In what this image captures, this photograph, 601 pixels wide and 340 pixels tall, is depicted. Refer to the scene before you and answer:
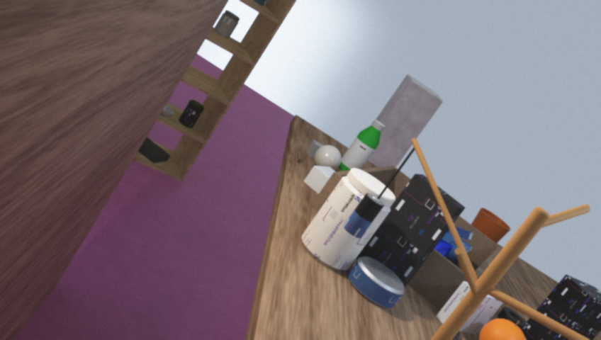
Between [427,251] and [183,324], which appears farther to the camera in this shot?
[183,324]

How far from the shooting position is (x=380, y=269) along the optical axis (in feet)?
3.626

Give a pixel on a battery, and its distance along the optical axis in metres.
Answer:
(363, 215), 0.868 metres

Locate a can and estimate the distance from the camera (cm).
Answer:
(375, 282), 105.6 cm

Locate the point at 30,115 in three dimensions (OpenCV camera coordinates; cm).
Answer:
(-24.0, -4.8, 65.2)

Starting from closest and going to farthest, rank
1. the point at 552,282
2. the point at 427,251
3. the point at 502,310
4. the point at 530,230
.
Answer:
the point at 530,230
the point at 427,251
the point at 502,310
the point at 552,282

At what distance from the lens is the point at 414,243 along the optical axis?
45.26 inches

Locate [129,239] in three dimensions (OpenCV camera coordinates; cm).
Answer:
(-59.8, 24.4, 255.7)

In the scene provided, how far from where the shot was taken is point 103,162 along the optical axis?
1.370 m

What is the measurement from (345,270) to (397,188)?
21.61 inches

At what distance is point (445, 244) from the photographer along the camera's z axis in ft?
4.209

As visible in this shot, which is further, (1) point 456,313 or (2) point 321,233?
(2) point 321,233

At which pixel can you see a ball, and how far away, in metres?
(327, 156), 1.525 metres

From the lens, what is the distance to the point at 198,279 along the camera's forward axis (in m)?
2.604

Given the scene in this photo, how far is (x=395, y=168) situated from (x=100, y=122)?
2.536 ft

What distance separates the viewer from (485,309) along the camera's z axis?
118.5 centimetres

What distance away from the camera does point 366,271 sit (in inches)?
41.97

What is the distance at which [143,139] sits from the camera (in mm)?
1898

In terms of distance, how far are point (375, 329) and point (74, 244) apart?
1.063 metres

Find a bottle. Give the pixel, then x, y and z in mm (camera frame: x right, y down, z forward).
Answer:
(362, 147), at (139, -50, 1641)

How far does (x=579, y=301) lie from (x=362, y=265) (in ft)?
1.208
